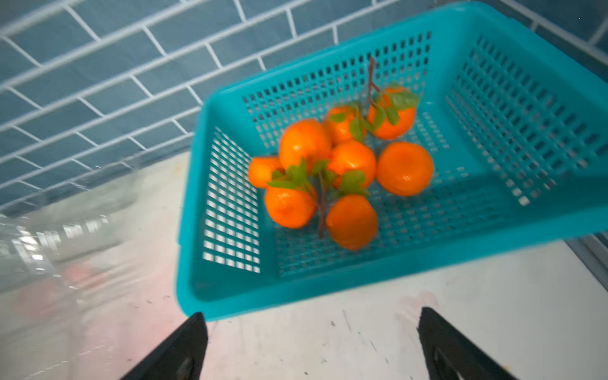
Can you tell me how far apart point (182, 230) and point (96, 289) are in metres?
0.28

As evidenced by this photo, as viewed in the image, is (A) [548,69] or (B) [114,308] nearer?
(A) [548,69]

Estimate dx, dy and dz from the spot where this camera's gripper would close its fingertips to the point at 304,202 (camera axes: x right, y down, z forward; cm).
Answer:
(-0.3, -4.4, 15.3)

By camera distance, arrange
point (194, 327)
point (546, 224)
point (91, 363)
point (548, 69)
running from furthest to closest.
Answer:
1. point (91, 363)
2. point (548, 69)
3. point (546, 224)
4. point (194, 327)

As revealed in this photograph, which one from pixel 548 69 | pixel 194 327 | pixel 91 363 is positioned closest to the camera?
pixel 194 327

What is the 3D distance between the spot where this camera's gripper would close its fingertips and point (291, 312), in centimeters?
17.4

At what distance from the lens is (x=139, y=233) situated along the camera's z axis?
0.37m

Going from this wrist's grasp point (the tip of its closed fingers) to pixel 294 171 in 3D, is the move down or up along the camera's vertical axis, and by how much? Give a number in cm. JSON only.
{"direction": "up", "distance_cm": 7.7}

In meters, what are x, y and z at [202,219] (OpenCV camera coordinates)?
(-0.102, 0.021, 0.210)

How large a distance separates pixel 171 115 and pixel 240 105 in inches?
7.48

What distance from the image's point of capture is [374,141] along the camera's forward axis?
311 millimetres

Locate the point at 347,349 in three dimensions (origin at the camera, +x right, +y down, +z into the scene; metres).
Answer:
(0.043, 0.148, 0.221)

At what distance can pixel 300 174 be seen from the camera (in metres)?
0.24

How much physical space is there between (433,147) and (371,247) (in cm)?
16.4

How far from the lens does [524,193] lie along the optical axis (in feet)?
0.76

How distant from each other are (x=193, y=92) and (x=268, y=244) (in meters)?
0.28

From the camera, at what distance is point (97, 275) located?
0.35m

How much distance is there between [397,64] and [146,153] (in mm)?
492

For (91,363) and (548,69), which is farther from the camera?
(91,363)

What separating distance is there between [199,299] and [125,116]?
38.0 cm

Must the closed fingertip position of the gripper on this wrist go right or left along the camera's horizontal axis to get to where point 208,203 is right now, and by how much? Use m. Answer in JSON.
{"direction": "left", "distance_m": 0.107}

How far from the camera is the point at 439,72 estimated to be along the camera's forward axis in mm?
307

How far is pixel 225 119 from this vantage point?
30.5 centimetres

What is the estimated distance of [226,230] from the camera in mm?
249

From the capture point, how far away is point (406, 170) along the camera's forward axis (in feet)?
0.79

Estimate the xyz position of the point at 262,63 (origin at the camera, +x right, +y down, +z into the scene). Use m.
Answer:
(-0.072, -0.203, 0.349)

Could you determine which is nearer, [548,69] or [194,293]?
[194,293]
